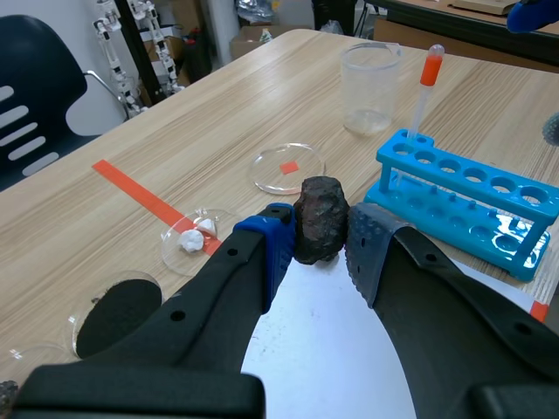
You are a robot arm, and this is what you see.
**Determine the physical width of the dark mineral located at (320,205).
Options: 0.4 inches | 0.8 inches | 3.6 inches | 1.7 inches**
0.8 inches

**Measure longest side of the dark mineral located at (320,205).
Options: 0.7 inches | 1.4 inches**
1.4 inches

